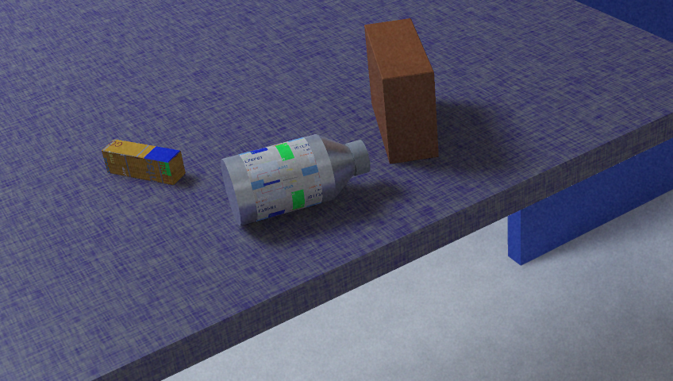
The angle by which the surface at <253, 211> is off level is 79 degrees.
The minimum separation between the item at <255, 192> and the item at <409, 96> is 3.1 cm.
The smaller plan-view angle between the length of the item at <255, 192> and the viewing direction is 75 degrees.
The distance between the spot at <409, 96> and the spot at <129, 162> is 27.3 cm.
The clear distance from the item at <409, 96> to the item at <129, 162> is 19.1 cm.
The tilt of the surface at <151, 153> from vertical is 90 degrees.
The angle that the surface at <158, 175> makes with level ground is 90 degrees.
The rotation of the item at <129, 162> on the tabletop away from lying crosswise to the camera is 25 degrees.
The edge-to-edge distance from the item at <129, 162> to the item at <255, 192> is 6.6 cm.
